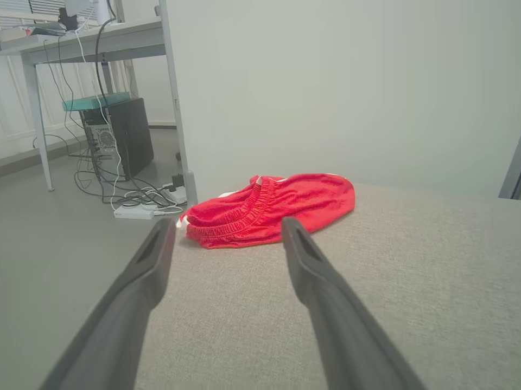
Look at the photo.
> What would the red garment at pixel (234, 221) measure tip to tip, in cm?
At its longest, the red garment at pixel (234, 221) measures roughly 26.7 cm.
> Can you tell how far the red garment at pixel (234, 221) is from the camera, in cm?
The range from the camera to the red garment at pixel (234, 221) is 36.9 cm.
